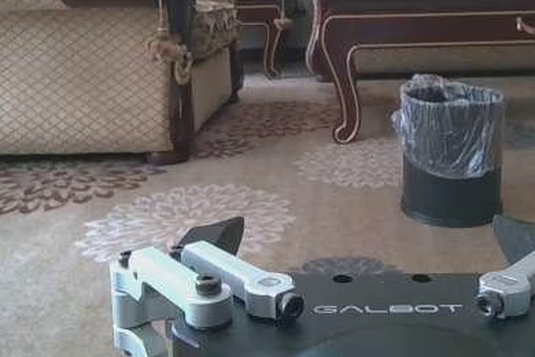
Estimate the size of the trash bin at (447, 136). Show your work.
Real size ≈ 32.5 cm
Endpoints: (445, 225), (449, 81)
Size in pixels = √((449 − 445)² + (225 − 81)²) = 144 px
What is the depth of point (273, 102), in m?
2.368
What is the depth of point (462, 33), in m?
1.662
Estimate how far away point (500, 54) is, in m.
2.701
